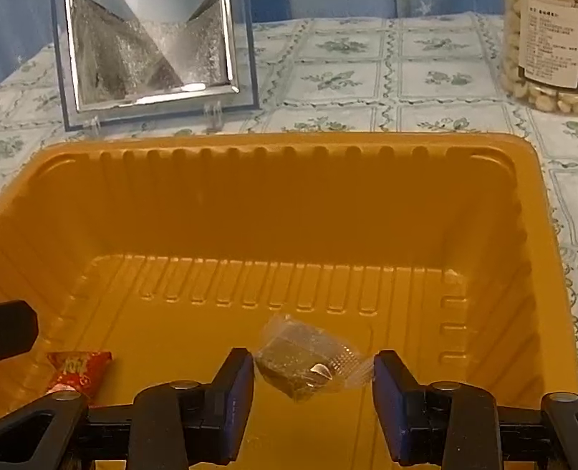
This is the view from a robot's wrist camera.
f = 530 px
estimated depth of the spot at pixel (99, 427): 8.6 cm.
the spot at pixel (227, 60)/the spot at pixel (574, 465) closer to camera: The spot at pixel (574, 465).
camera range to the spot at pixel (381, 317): 25.2 cm.
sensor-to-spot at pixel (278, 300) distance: 26.9 cm.
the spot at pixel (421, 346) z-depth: 23.5 cm.
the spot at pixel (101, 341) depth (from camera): 26.7 cm.
